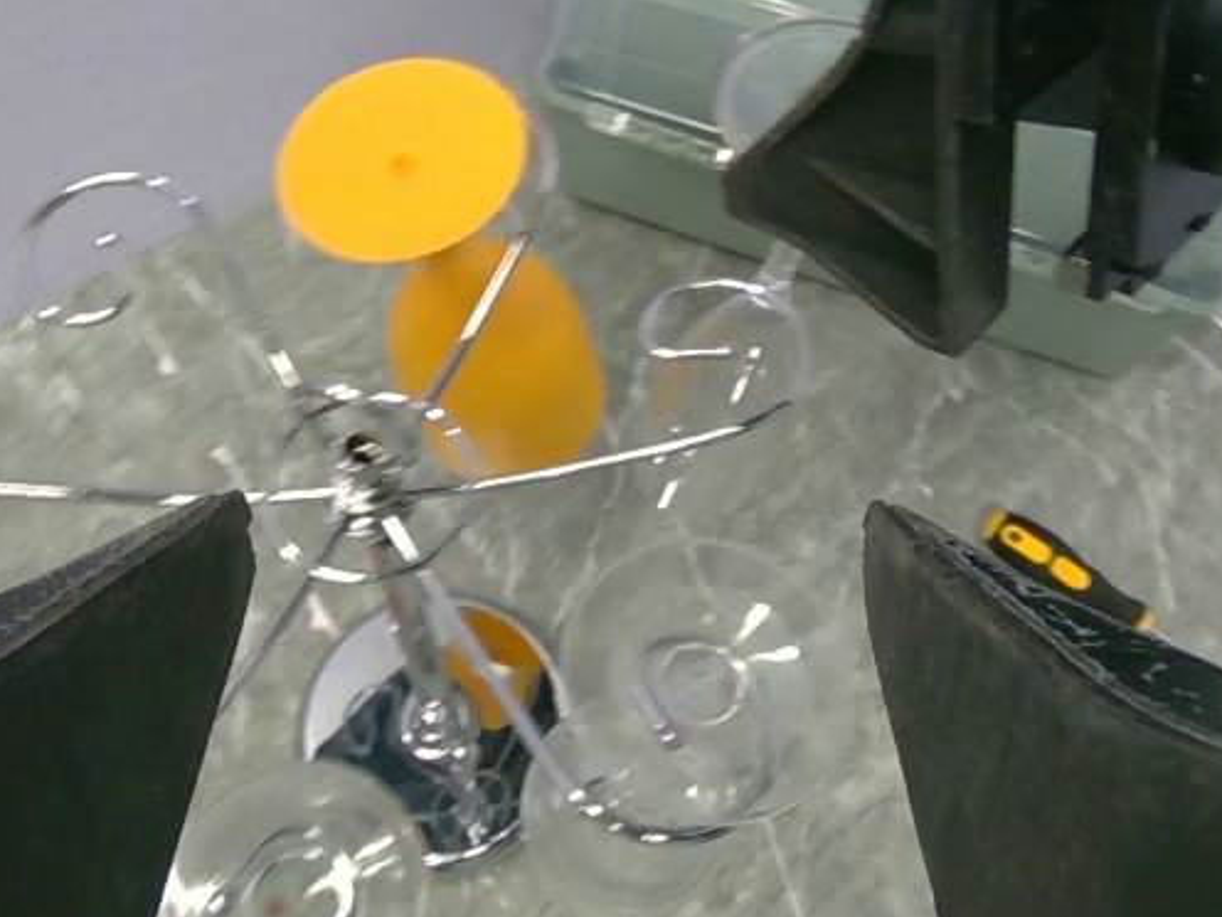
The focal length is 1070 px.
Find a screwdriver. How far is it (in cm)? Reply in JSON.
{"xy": [1023, 538], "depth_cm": 61.3}
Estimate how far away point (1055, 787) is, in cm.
8.6
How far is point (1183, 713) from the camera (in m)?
0.08
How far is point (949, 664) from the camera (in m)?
0.11
